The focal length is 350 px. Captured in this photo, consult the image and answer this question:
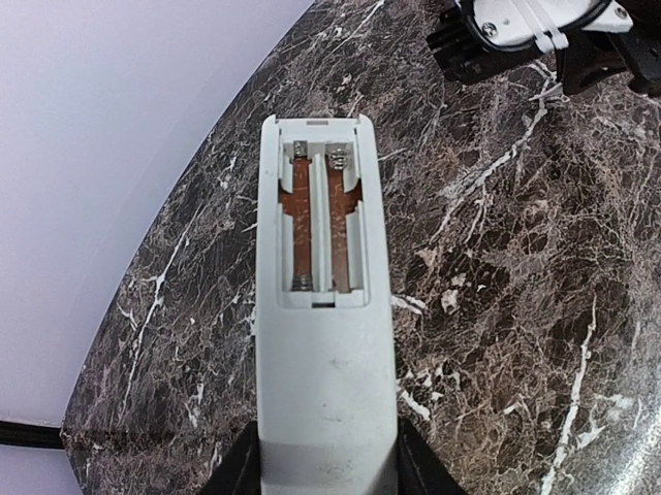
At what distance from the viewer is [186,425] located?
29.4 centimetres

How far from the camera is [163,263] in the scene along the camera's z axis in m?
0.39

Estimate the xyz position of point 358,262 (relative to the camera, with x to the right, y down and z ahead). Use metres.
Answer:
(0.010, 0.004, 0.093)

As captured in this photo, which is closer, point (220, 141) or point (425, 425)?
point (425, 425)

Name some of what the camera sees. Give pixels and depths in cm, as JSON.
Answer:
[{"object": "white remote control", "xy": [325, 340], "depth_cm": 8.6}]

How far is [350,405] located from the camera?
0.08 m

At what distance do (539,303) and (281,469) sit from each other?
189 millimetres

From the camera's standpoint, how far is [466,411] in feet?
0.63

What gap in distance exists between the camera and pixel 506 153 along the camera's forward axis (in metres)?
0.24

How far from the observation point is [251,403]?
0.27 metres

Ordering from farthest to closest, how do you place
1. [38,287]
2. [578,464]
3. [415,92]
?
[38,287] → [415,92] → [578,464]

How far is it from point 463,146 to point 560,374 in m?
0.18

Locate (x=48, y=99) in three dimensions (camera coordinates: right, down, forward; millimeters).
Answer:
(-318, -173, 300)

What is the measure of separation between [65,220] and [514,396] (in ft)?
1.65

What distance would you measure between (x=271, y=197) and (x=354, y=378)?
54 mm

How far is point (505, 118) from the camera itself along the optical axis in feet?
0.81

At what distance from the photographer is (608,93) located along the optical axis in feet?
0.67

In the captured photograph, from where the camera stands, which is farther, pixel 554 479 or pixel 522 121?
pixel 522 121
